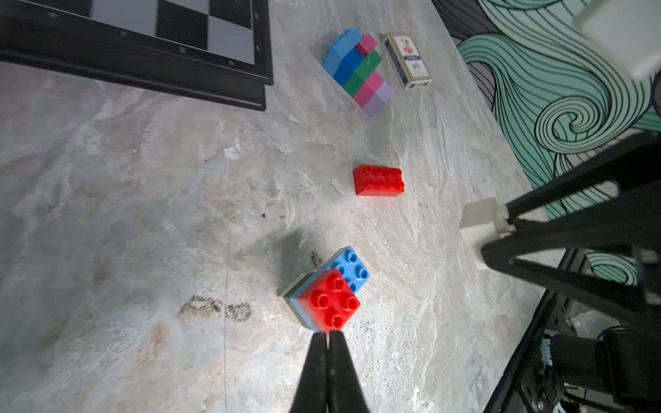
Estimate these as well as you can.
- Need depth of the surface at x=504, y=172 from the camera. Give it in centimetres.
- approx. 47 centimetres
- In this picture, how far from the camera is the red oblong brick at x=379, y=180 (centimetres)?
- approx. 28 centimetres
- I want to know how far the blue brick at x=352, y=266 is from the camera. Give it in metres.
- approx. 0.20 metres
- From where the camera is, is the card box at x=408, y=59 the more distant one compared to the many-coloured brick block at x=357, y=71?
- yes
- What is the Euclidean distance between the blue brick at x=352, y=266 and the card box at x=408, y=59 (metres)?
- approx. 0.36 metres
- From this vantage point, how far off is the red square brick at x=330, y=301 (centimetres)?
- approx. 17 centimetres
